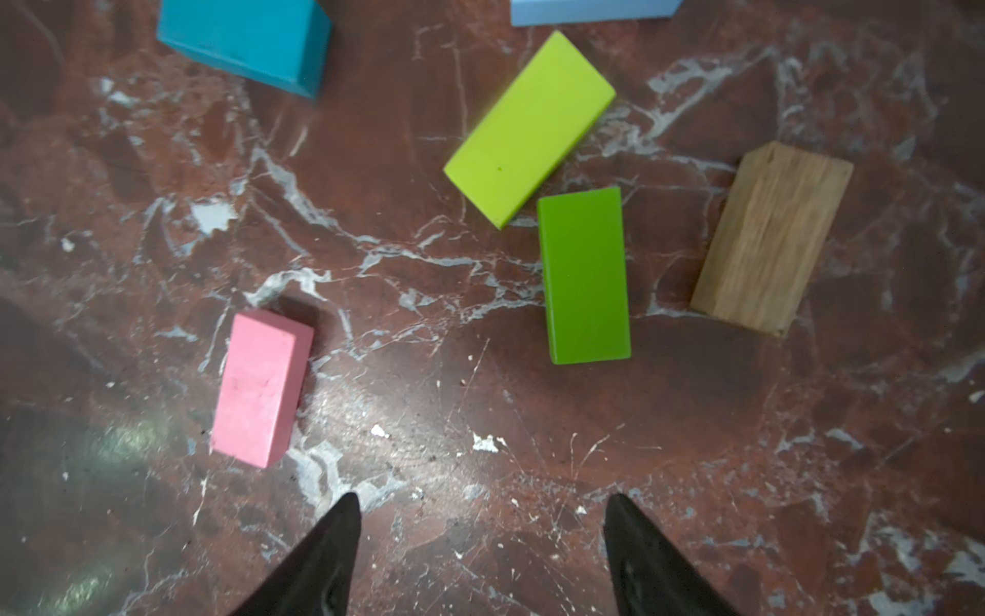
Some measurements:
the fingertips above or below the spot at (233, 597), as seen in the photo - above
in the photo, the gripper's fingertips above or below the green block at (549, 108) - below
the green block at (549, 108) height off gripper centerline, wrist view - 4in up
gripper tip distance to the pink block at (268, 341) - 4in
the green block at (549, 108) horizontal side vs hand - right
